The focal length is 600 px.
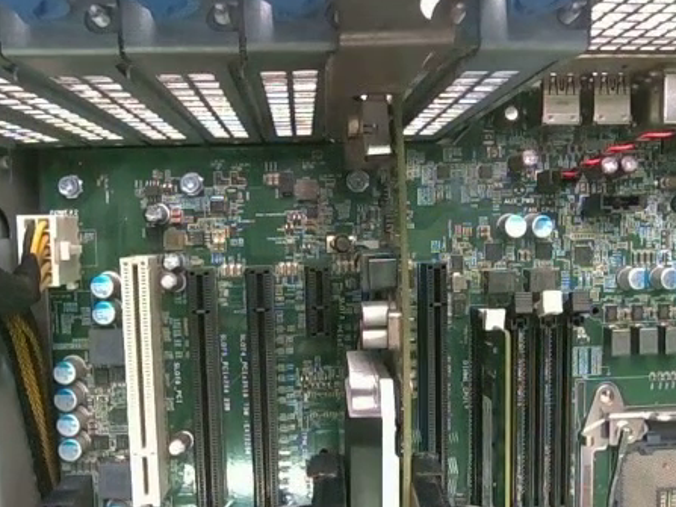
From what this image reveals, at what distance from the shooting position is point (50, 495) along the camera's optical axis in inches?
7.83

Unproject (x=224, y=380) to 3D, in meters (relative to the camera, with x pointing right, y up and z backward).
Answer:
(-0.041, -0.046, -0.214)

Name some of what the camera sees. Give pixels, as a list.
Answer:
- gpu (375, 418)

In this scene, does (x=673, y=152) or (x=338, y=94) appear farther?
(x=673, y=152)

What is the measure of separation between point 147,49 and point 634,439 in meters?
0.211

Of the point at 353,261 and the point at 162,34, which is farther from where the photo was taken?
the point at 353,261

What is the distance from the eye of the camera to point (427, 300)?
0.696 feet

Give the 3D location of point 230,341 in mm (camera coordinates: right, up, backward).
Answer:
(-39, -32, -214)

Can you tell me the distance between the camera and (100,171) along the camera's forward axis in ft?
0.688

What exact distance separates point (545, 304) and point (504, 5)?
0.399 feet

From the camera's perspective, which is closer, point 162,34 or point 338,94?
point 162,34

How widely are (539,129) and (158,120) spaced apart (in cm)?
13.3

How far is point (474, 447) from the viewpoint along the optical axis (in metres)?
0.219

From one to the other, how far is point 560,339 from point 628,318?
2.9cm

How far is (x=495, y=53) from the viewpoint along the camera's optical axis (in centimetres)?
10.9

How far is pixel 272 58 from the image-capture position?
10.9cm

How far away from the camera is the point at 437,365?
21.3 centimetres

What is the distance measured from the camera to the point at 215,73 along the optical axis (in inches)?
4.65
